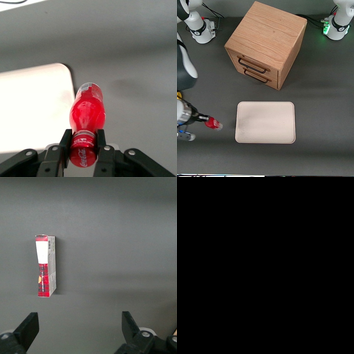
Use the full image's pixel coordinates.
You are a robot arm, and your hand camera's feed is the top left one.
the depth at the spot at column 22, row 118? Measure in cm.
46.7
Give me the range from the camera to the spot at column 102, row 167. Measure in cm.
7.9
What's the distance to the bottle at column 87, row 110 from the camera position? Measure in cm.
17.3
What depth would a depth sensor at the camera report for the spot at column 30, row 167? Measure in cm.
9.8
Let me know the depth of the spot at column 74, row 129. Measure in cm.
15.6
What's the z-distance of the spot at column 53, row 39 from the camera? Measure in cm.
41.4
